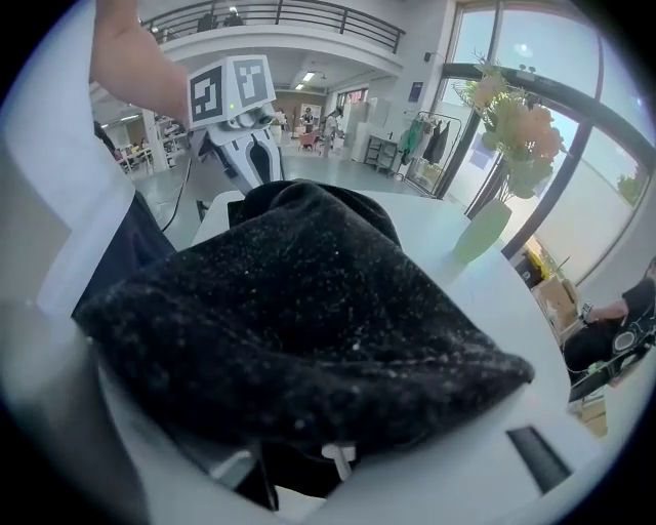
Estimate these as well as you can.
Which is the more faraway one, the spot at <258, 184> or the spot at <321, 172>?
Answer: the spot at <321, 172>
If I drew a straight line from the spot at <420, 167> to the spot at <375, 126>, how long would it be?
Answer: 1.51 metres
Could you estimate how far the spot at <375, 126> is from the camera?
Answer: 2.99 metres
